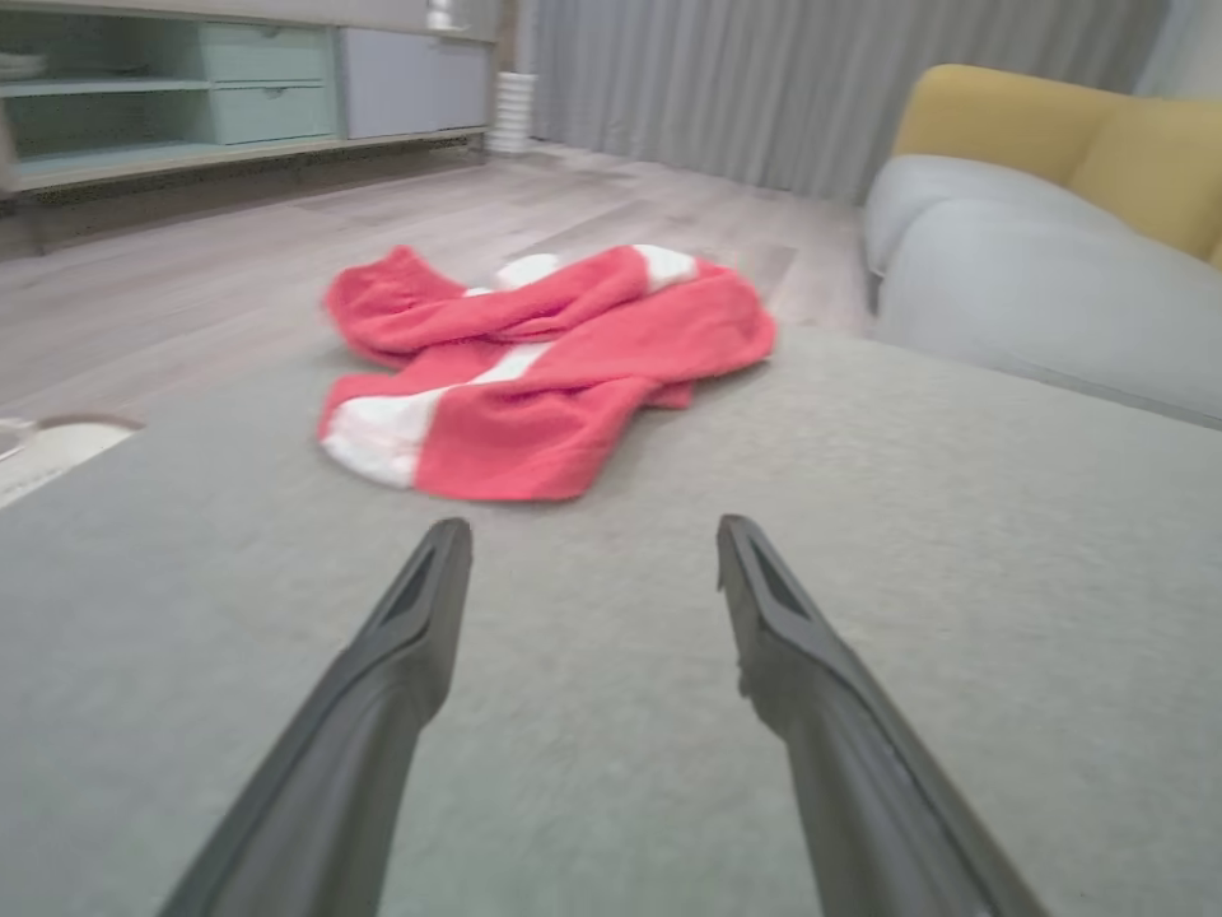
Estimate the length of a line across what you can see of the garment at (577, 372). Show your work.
Real size ~ 19.7 cm
Edges: (350, 375), (736, 371)
Size in the image = sqrt((736 - 350)**2 + (375 - 371)**2) = 386 px
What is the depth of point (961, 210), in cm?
123.3
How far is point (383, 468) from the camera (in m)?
0.24
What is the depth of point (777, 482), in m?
0.26
